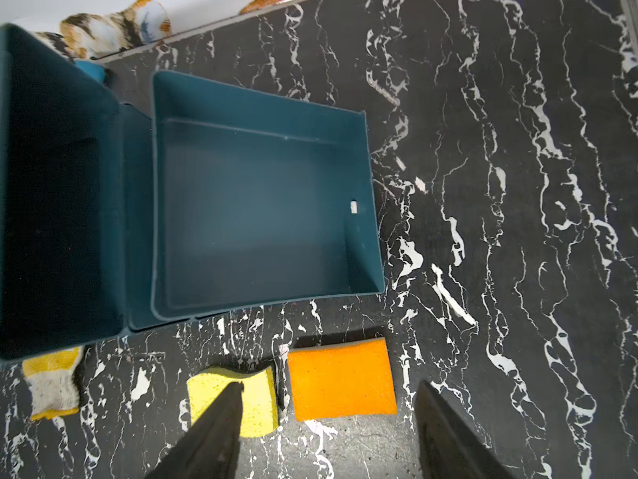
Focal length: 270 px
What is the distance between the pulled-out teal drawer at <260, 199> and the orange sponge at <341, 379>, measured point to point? approximately 0.20 m
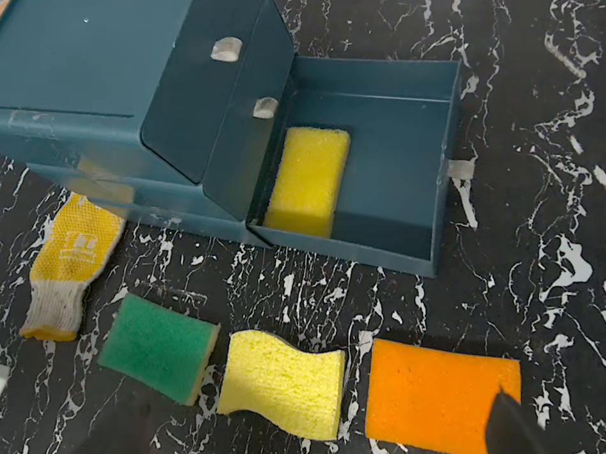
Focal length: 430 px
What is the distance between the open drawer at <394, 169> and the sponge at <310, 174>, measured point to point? approximately 0.09 m
